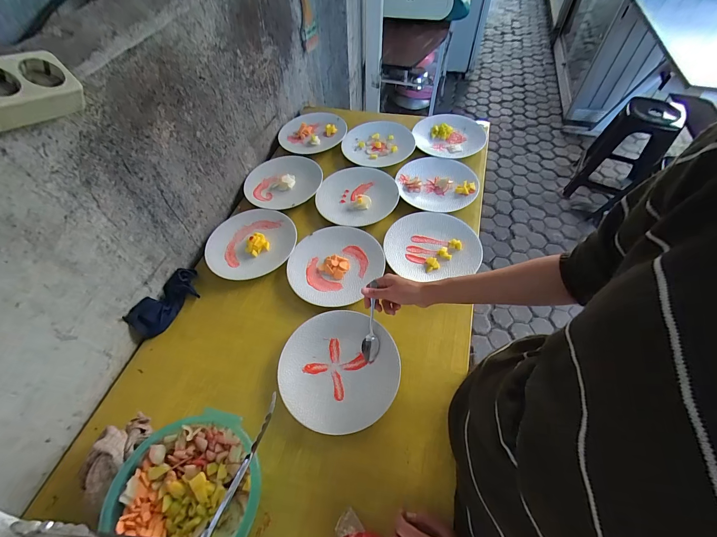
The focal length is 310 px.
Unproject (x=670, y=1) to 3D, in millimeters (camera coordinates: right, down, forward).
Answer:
(1570, -1342, 1579)

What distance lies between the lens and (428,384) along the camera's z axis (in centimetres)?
53.0

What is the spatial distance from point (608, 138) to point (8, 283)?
2.188 metres

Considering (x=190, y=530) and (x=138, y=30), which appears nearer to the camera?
(x=190, y=530)

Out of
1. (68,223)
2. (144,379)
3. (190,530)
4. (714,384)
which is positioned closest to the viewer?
(714,384)

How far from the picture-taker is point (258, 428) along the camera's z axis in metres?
0.507

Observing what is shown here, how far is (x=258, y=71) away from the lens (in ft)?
2.605

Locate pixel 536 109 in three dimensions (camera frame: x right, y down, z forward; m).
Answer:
(1.329, -1.184, 2.340)

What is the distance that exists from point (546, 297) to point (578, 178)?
67.82 inches

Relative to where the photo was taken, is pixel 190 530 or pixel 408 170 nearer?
pixel 190 530

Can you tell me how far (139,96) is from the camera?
507 millimetres

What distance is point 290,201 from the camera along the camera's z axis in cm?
79.5

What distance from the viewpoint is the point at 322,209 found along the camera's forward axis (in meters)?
0.753

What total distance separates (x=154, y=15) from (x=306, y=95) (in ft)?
2.113

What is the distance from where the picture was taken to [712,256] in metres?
0.354

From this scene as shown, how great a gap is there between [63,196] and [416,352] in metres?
0.581

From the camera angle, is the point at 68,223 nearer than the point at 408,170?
Yes

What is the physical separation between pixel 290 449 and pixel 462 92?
9.126ft

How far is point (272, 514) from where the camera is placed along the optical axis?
443 millimetres

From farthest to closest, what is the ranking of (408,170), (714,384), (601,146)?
(601,146)
(408,170)
(714,384)

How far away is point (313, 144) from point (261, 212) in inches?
11.38

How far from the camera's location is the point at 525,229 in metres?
1.704

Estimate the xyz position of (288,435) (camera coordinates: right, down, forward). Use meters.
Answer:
(-0.112, 0.266, 0.500)
